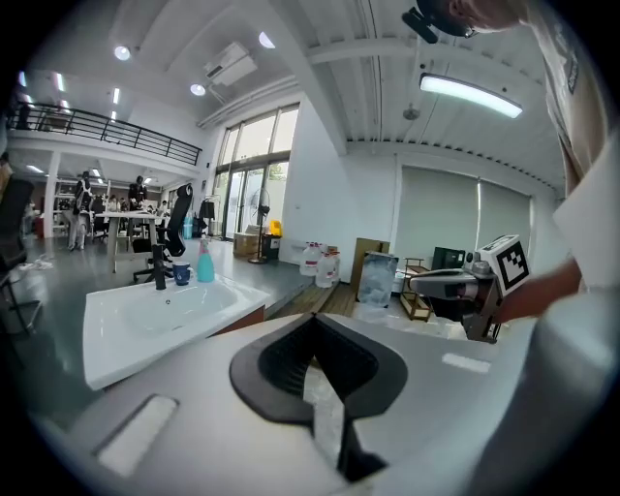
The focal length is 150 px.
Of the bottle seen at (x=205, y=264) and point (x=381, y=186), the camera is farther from point (x=381, y=186).
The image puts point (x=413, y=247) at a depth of 7.7 feet.
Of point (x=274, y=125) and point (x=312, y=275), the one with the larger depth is point (x=274, y=125).
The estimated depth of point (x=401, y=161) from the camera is 7.3 feet.
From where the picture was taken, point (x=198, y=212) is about 14.6 feet away.
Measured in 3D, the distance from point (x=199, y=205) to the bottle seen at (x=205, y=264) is 18.2 feet.
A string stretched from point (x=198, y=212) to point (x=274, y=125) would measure 12.9 feet.
